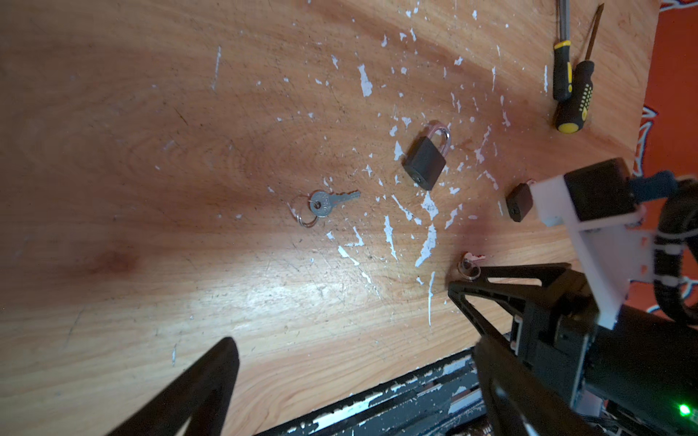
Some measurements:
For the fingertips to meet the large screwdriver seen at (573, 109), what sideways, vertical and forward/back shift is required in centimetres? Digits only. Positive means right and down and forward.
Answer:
[26.4, -5.6, 24.5]
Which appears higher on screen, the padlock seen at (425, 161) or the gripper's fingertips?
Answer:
the padlock seen at (425, 161)
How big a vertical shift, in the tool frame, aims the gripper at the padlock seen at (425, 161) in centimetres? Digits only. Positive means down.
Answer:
-3.2
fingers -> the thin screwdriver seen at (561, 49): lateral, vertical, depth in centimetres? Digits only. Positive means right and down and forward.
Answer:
[24.7, -11.7, 27.2]
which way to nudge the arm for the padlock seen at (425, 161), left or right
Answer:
right
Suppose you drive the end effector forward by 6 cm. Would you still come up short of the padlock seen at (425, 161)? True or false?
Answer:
true
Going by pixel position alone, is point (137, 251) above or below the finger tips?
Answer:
above
